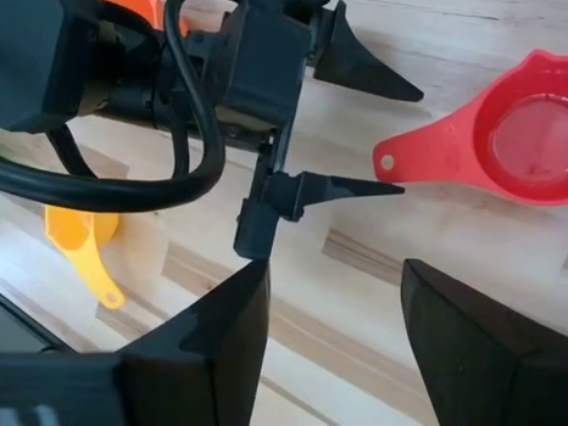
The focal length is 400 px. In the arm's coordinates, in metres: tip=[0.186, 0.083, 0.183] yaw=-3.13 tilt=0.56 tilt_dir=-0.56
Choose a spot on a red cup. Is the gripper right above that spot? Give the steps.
Red cup: pixel (543, 139)
Spot straight below the gripper: (443, 221)
Gap right in the image ~ 0.059 m
Gap up in the image ~ 0.054 m
Image right, in the arm's axes = (cos(yaw), sin(yaw)) = (cos(-3.13), sin(-3.13)) = (-1.000, -0.012)
Image up, in the arm's axes = (-sin(yaw), cos(yaw)) = (0.012, -1.000)
Move = gap right * image right + gap up * image up = 0.059 * (-1.000, -0.012) + 0.054 * (0.012, -1.000) = (-0.058, -0.055) m
New position = tip + move = (0.186, 0.083) + (-0.058, -0.055) = (0.128, 0.028) m
Length of the move = sqrt((-0.058)**2 + (-0.055)**2) = 0.080 m
Lined up (within 0.02 m)? 0.080 >= 0.02, so no
